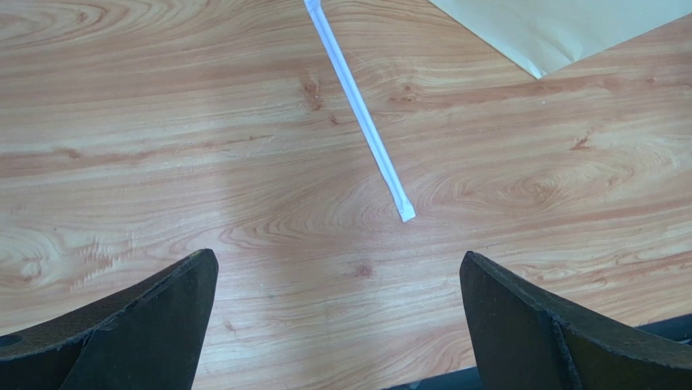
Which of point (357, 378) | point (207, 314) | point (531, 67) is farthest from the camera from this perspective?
point (531, 67)

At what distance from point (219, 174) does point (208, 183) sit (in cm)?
1.2

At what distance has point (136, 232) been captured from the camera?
14.61 inches

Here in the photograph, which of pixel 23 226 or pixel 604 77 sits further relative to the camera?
pixel 604 77

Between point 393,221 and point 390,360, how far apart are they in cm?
13.3

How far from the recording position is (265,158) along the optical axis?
0.393 m

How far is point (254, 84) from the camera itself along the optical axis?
1.287ft

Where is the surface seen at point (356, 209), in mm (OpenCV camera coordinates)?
(9, 14, 409)

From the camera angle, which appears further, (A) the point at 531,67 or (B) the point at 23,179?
(A) the point at 531,67

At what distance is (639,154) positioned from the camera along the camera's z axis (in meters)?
0.472

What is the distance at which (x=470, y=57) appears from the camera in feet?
1.423

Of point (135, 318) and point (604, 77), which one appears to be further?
point (604, 77)

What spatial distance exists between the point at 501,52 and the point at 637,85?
0.163m

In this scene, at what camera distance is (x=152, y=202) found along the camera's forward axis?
1.227 feet

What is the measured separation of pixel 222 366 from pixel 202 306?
0.285m

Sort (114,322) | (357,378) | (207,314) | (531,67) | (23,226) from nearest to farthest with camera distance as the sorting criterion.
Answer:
(114,322) < (207,314) < (23,226) < (357,378) < (531,67)

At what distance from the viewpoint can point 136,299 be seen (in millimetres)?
96

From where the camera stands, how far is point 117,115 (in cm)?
36.9

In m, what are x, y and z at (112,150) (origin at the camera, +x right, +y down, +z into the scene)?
(-0.198, -0.037, 0.368)

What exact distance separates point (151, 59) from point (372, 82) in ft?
0.644

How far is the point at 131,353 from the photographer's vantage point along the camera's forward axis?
88 mm

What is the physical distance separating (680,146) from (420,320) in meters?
0.348

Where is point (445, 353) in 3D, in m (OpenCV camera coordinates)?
(0.098, 0.156, 0.426)
